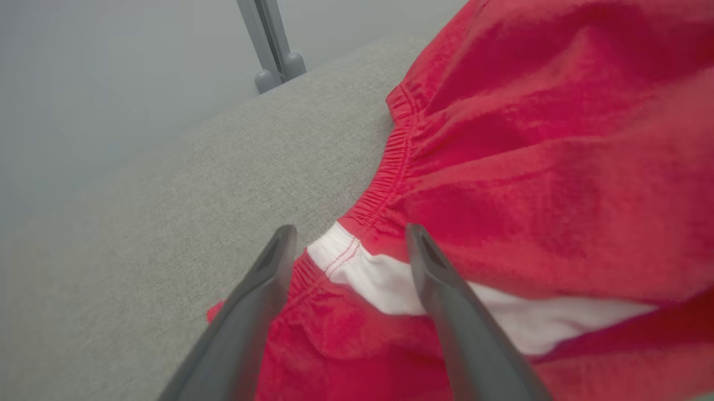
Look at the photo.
which is nearer, pixel (x=86, y=23) or pixel (x=72, y=273)

Pixel (x=72, y=273)

Which object has the greater depth, pixel (x=288, y=51) or pixel (x=108, y=147)?

Pixel (x=288, y=51)

I need to know which of pixel (x=86, y=172) and pixel (x=111, y=384) is farther from the camera.

Pixel (x=86, y=172)

Now find how far pixel (x=86, y=172) is from pixel (x=341, y=16). [mm] No need to be exact.

About 560 mm

Tell me how far into the scene pixel (x=341, y=16) sits, measured from the camera. [mm] No need to be exact.

About 578 mm

